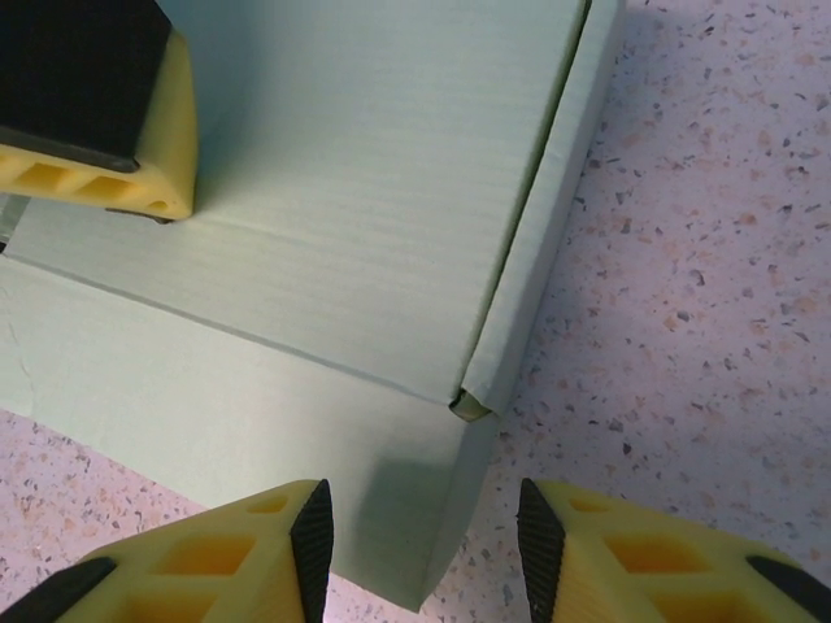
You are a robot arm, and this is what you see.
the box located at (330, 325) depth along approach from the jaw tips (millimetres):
30
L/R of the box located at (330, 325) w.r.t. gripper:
left
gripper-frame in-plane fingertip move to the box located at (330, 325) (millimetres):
20 to the left, then 22 up
